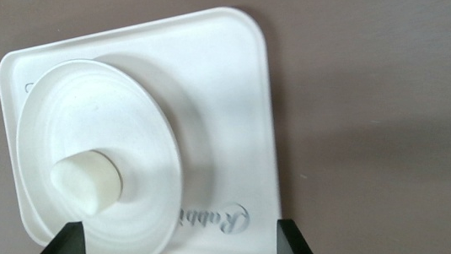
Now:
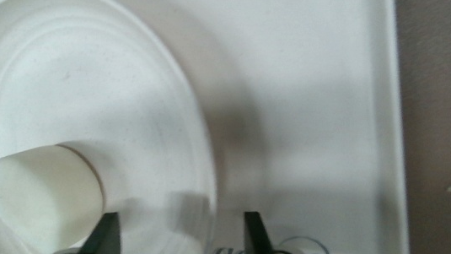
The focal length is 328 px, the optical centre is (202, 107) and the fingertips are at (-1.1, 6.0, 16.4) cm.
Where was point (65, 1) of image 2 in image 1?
[94, 64]
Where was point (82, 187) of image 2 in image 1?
[109, 176]
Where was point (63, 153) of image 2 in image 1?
[96, 156]
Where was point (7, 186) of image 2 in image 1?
[66, 176]
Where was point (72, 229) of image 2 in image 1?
[104, 200]
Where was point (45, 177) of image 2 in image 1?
[87, 171]
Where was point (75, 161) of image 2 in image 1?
[104, 161]
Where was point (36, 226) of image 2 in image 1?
[84, 199]
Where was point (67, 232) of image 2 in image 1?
[101, 202]
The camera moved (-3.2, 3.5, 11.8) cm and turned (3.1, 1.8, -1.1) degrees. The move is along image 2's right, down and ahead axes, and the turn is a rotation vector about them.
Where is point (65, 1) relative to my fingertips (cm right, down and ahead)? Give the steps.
In image 1: (94, 64)
Lens distortion: small
Corrected for the turn = (94, 64) rotated by (-3.1, -1.8, 1.1) degrees = (84, 79)
Parallax in y = 79 − 1 = 78 px
Pixels from centre = 79 − 107 = -28 px
Depth = (focal length × move down − pixels from centre × move ahead) ÷ parallax = (328 × 3.5 − (-28) × 11.8) ÷ 78 = (1148 − (-330.4)) ÷ 78 = 1478.4 ÷ 78 = 19.0 cm
Right of the camera = (x − centre x) × depth ÷ focal length = (65 − 202) × 19.0 ÷ 328 = -7.9 cm
Down from the camera = (y − centre y) × depth ÷ focal length = (1 − 107) × 19.0 ÷ 328 = -6.1 cm
From the fingertips = (right, down, depth) − fingertips = (-7.9, -6.1, 19.0) − (-1.1, 6.0, 16.4) = (-6.8, -12.1, 2.6) cm
Would closing now pinch that exact spot? no
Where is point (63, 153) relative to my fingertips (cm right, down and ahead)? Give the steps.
In image 1: (96, 156)
Lens distortion: small
Corrected for the turn = (96, 156) rotated by (-3.1, -1.8, 1.1) degrees = (82, 173)
Parallax in y = 173 − 153 = 20 px
Pixels from centre = 173 − 107 = 66 px
Depth = (focal length × move down − pixels from centre × move ahead) ÷ parallax = (328 × 3.5 − 66 × 11.8) ÷ 20 = (1148 − 778.8) ÷ 20 = 369.2 ÷ 20 = 18.5 cm
Right of the camera = (x − centre x) × depth ÷ focal length = (63 − 202) × 18.5 ÷ 328 = -7.8 cm
Down from the camera = (y − centre y) × depth ÷ focal length = (153 − 107) × 18.5 ÷ 328 = 2.6 cm
From the fingertips = (right, down, depth) − fingertips = (-7.8, 2.6, 18.5) − (-1.1, 6.0, 16.4) = (-6.7, -3.4, 2.1) cm
Would closing now pinch that exact spot? no
